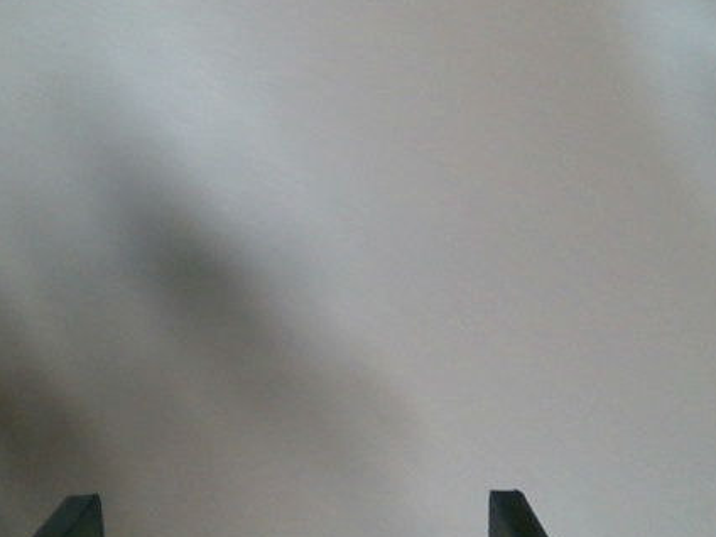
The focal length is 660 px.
Looking through the camera, pixel (x=470, y=206) is about 30.1 cm away.
The depth at pixel (x=24, y=287) is 29.6 cm.
Pixel (x=222, y=92) has a depth from the camera of 31.6 cm.
The camera sees pixel (x=691, y=201) at a depth of 29.9 cm.
The camera is separated from pixel (x=292, y=166) by 30.7 cm.
The direct distance between pixel (x=61, y=318) and pixel (x=419, y=406) works out to 16.6 cm.
